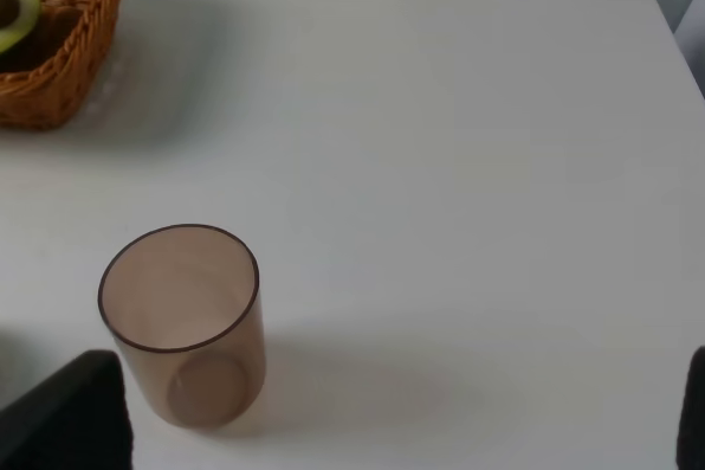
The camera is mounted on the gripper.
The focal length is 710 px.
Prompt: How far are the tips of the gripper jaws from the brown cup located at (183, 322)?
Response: 29.1 cm.

